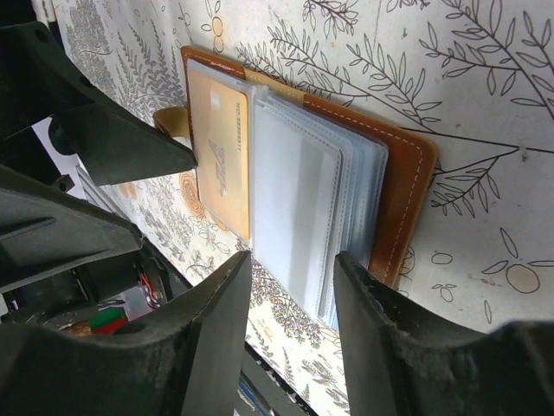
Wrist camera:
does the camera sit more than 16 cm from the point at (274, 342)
Yes.
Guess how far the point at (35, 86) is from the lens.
22.2 cm.
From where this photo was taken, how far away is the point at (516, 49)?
8.8 cm.
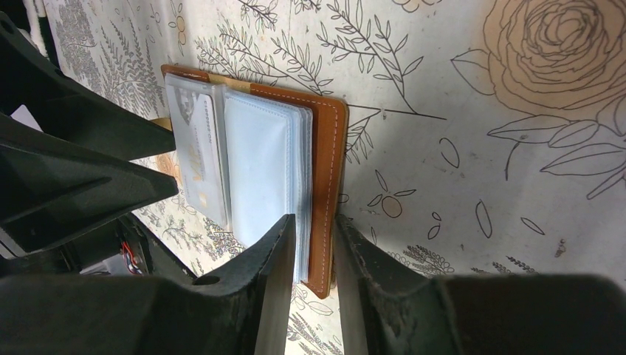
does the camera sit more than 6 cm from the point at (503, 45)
Yes.
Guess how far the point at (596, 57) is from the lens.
7.4 cm.
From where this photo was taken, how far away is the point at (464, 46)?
9.3 cm.
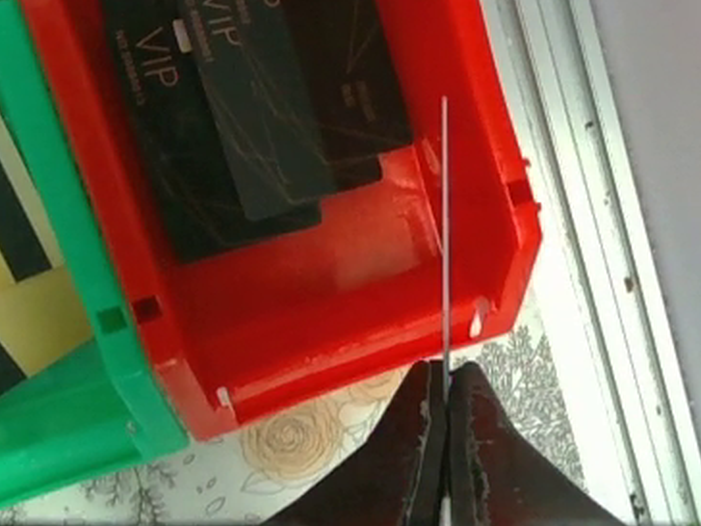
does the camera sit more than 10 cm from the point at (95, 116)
Yes.
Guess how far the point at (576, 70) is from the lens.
36.9 cm.
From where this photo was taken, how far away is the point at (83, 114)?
22.5 cm.
